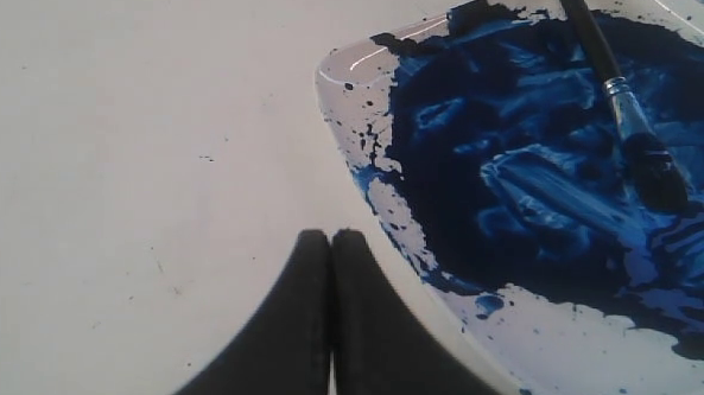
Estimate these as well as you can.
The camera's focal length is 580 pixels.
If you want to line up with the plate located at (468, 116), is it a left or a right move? For alignment with the plate located at (468, 116), the direction of travel is right.
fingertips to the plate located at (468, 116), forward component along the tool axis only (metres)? For the fingertips to be even with the plate located at (468, 116), the arm must advance 0.171 m.
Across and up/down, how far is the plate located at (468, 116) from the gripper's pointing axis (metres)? Aligning the claw with the plate located at (468, 116) in the gripper's frame takes 0.071 m to the right and 0.030 m down.
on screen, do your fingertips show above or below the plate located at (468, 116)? The fingertips appear below the plate located at (468, 116) in the frame.
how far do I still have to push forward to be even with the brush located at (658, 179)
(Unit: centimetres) The brush located at (658, 179) lies ahead of the gripper tips, along the gripper axis, by 12.5 cm.
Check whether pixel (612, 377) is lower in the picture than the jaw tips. Yes.
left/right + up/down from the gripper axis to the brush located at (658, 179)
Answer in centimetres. To center the brush located at (658, 179) on the tool axis, the gripper moves 14.1 cm to the right and 4.1 cm down.
